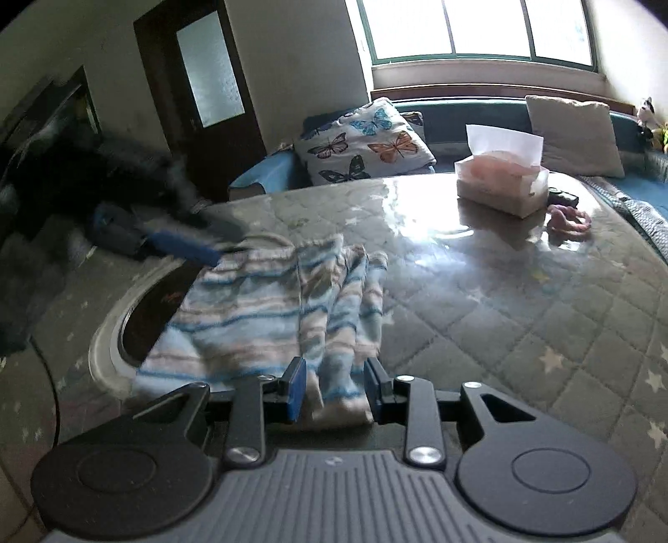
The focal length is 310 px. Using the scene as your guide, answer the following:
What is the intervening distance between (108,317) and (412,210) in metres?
0.48

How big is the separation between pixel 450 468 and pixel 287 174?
5.279 feet

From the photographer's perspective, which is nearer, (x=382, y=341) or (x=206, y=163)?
(x=382, y=341)

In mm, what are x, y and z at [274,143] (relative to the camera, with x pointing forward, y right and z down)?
(1967, -417, -1002)

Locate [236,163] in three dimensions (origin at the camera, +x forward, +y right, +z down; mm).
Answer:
(2279, -791, -1006)

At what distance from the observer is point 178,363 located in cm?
20.7

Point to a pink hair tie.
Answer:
(568, 222)

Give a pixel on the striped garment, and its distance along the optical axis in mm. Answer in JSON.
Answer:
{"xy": [276, 318], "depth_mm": 255}

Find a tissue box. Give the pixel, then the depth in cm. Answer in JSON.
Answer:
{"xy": [501, 184], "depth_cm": 34.7}

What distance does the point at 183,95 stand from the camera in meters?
2.05

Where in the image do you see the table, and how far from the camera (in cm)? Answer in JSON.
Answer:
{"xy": [522, 301], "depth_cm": 23.7}

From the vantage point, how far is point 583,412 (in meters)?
0.14

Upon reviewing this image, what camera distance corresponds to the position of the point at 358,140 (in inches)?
56.48

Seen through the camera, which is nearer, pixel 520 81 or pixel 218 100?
pixel 520 81

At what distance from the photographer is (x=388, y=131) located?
1414mm

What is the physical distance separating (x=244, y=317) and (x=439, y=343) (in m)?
0.16

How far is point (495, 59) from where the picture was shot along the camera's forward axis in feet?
5.43

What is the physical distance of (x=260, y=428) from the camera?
0.07m

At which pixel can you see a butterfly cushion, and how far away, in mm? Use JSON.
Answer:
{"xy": [363, 142], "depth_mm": 1425}

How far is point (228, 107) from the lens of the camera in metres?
2.15

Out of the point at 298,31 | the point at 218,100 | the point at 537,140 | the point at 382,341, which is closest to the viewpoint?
the point at 382,341

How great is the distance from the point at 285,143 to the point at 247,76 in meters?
0.65
